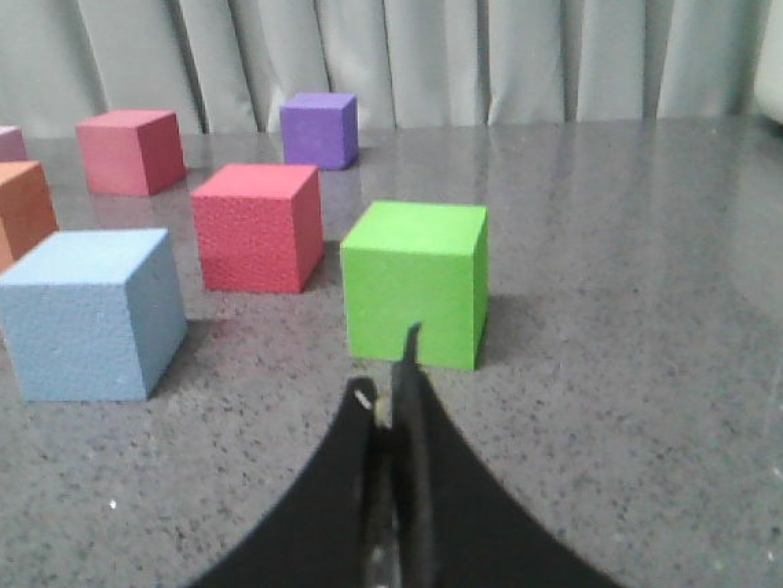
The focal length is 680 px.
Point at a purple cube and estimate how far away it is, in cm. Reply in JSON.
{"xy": [318, 120], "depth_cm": 61.2}
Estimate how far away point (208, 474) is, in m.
0.263
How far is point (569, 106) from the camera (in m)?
0.763
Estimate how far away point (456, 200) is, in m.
0.539
